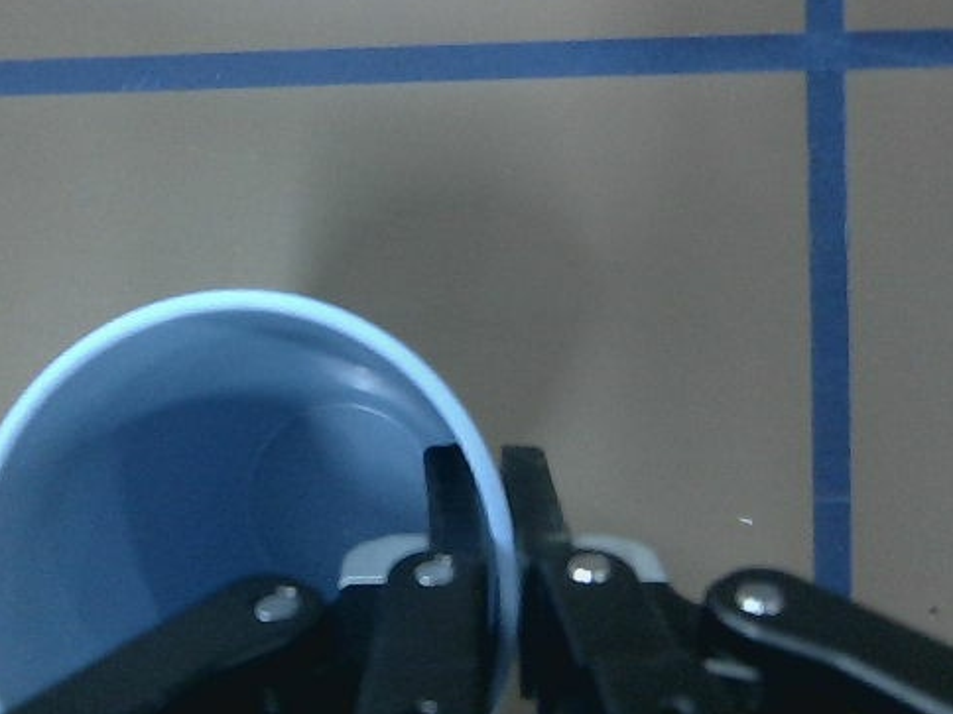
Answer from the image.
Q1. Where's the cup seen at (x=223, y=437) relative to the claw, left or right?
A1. Hmm, left.

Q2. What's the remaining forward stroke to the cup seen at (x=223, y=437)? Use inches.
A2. Roughly 1.8 inches.

